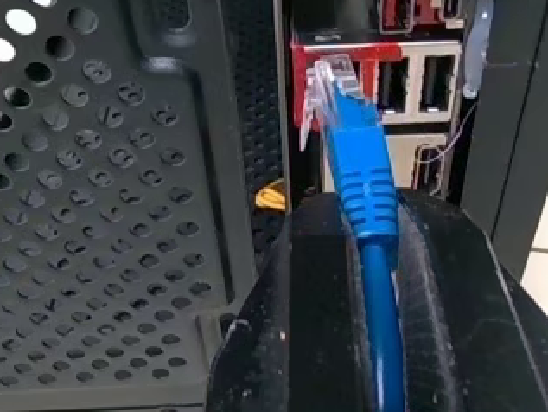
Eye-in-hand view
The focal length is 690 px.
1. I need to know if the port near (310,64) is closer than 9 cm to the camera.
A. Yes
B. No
B.
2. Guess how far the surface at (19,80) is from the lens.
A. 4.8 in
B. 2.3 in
A.
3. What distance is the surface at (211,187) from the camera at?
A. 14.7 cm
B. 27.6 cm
A.
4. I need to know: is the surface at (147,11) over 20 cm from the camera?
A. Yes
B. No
B.
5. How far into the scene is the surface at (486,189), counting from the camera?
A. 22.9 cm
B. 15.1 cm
B.
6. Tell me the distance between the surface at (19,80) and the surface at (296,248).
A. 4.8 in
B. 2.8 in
B.
